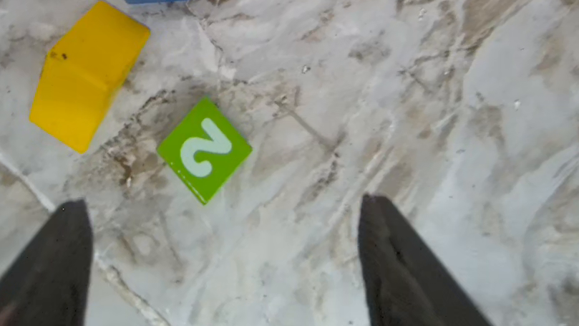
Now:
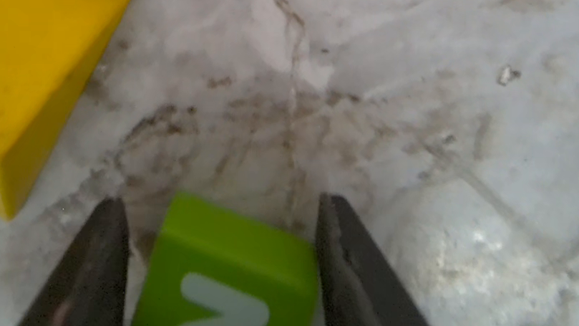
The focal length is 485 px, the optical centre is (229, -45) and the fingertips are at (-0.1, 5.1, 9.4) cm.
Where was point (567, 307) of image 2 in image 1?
[335, 169]
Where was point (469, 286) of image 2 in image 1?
[295, 164]
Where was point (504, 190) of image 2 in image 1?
[307, 119]
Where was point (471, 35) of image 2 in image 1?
[290, 53]
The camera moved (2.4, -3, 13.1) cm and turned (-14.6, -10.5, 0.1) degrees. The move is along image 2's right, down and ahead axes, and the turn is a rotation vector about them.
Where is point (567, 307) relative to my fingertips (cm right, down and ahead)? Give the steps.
Match in image 1: (335, 169)
Lens distortion: small
With the camera's turn undone = (335, 169) rotated by (14.6, 10.5, -0.1) degrees = (422, 41)
Shift in y = 41 − 307 = -266 px
Pixels from centre = 41 − (-45) = 86 px
Depth = (focal length × move down − pixels from centre × move ahead) ÷ shift = (485 × (-3) − 86 × 13.1) ÷ (-266) = (-1455 − 1126.6) ÷ (-266) = -2581.6 ÷ (-266) = 9.7 cm
Right of the camera ≈ 6.8 cm
Down from the camera ≈ 6.6 cm
Offset = (right, down, depth) − fingertips = (6.8, 6.6, 9.7) − (-0.1, 5.1, 9.4) = (6.9, 1.5, 0.3) cm
Between the fingers? no
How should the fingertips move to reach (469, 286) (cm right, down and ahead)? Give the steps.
Match in image 1: (295, 164)
Lens distortion: small
With the camera's turn undone = (295, 164) rotated by (14.6, 10.5, -0.1) degrees = (381, 34)
Shift in y = 34 − 286 = -252 px
Pixels from centre = 34 − (-45) = 79 px
Depth = (focal length × move down − pixels from centre × move ahead) ÷ shift = (485 × (-3) − 79 × 13.1) ÷ (-252) = (-1455 − 1034.9) ÷ (-252) = -2489.9 ÷ (-252) = 9.9 cm
Right of the camera ≈ 4.9 cm
Down from the camera ≈ 6.3 cm
Offset = (right, down, depth) − fingertips = (4.9, 6.3, 9.9) − (-0.1, 5.1, 9.4) = (5.0, 1.2, 0.5) cm
Between the fingers? maybe
